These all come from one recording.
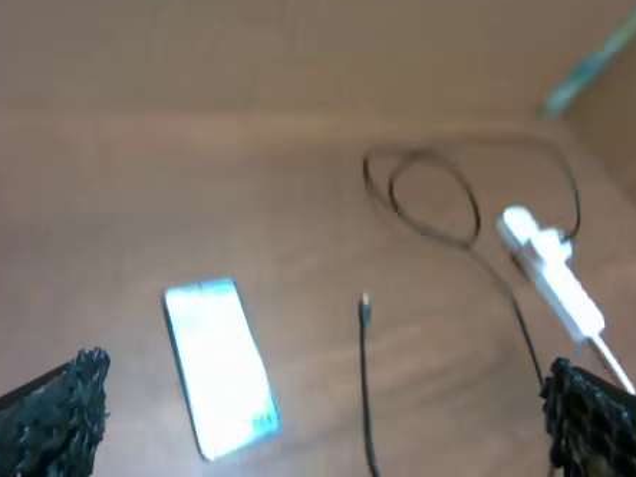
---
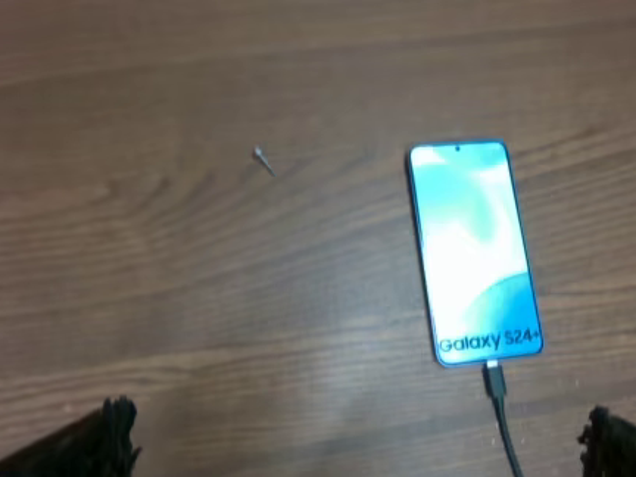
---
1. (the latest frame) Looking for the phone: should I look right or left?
right
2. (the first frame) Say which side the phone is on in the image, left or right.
left
